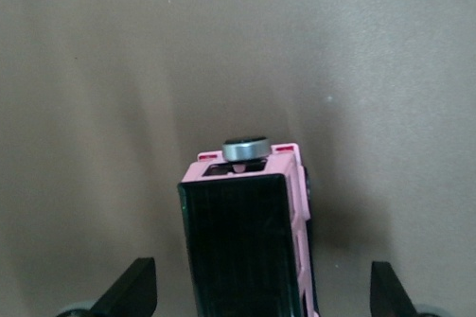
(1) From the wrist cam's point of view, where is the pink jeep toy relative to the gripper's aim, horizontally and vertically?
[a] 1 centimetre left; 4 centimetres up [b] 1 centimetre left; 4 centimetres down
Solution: [a]
